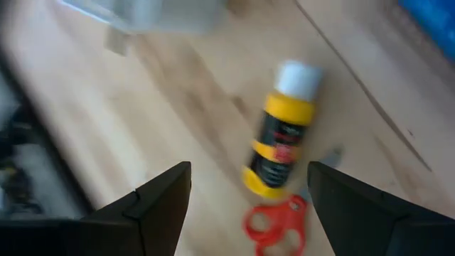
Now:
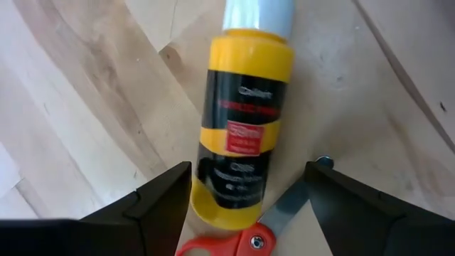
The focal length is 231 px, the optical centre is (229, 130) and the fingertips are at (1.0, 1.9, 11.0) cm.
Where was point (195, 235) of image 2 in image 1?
[254, 205]
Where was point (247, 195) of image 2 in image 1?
[280, 182]
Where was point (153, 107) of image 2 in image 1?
[227, 129]
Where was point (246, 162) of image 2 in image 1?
[282, 165]
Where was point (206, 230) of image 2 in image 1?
[260, 202]
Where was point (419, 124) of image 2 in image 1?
[395, 143]
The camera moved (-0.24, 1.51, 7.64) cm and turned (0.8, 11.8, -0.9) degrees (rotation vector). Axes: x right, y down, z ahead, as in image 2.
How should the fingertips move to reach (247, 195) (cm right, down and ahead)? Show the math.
Match in image 1: (280, 182)
Lens distortion: small, but the point shifts too little to triangulate reliably
Depth by eye ≈ 9.0 cm
Right of the camera = (x - centre x) · depth / focal length = (247 - 229) · 9.0 / 231 = 0.7 cm
Down from the camera = (y - centre y) · depth / focal length = (195 - 130) · 9.0 / 231 = 2.5 cm
From the fingertips = (right, down, depth) - fingertips = (0.7, 2.5, 9.0) - (1.0, 1.9, 11.0) = (-0.3, 0.6, -2.0) cm
Between the fingers? yes
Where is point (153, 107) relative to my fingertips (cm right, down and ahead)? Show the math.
Match in image 1: (227, 129)
Lens distortion: small
With the camera's turn undone = (227, 129) rotated by (-0.8, -11.8, 0.9) degrees = (179, 132)
Parallax in x = 179 - 153 = 26 px
Pixels from centre = 179 - 229 = -50 px
Depth = (focal length · move right - pixels from centre · move ahead) / parallax = (231 · (-0.24) - (-50) · 7.64) / 26 = (-55.44 - (-382)) / 26 = 326.56 / 26 = 12.6 cm
Right of the camera = (x - centre x) · depth / focal length = (153 - 229) · 12.6 / 231 = -4.1 cm
Down from the camera = (y - centre y) · depth / focal length = (107 - 130) · 12.6 / 231 = -1.3 cm
From the fingertips = (right, down, depth) - fingertips = (-4.1, -1.3, 12.6) - (1.0, 1.9, 11.0) = (-5.1, -3.2, 1.6) cm
Between the fingers? no
